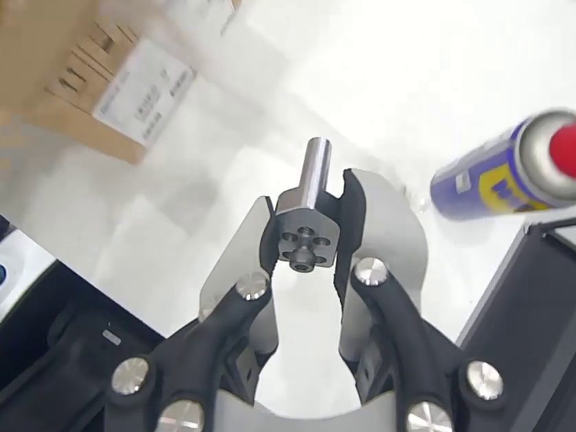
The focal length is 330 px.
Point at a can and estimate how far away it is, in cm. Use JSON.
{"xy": [557, 156], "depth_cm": 19.1}
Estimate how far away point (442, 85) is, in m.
0.38
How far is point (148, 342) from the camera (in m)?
0.70
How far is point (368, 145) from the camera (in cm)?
36.8
